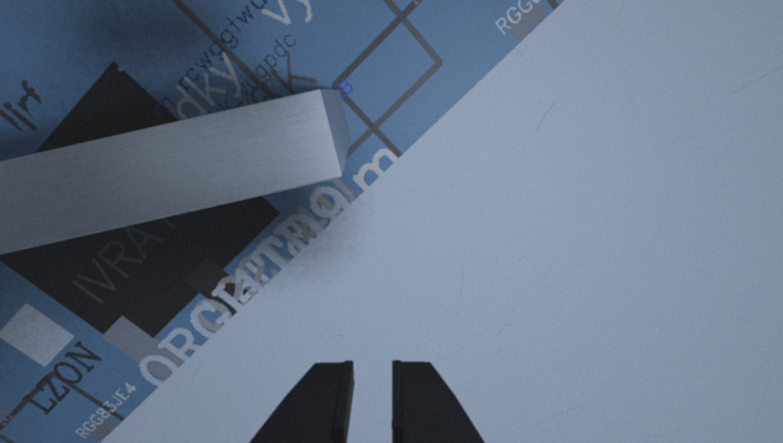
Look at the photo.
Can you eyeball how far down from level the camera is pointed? 72 deg.
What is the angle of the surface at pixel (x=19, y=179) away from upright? 90 deg.
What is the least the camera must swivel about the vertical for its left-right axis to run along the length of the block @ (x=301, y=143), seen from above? 12 deg.
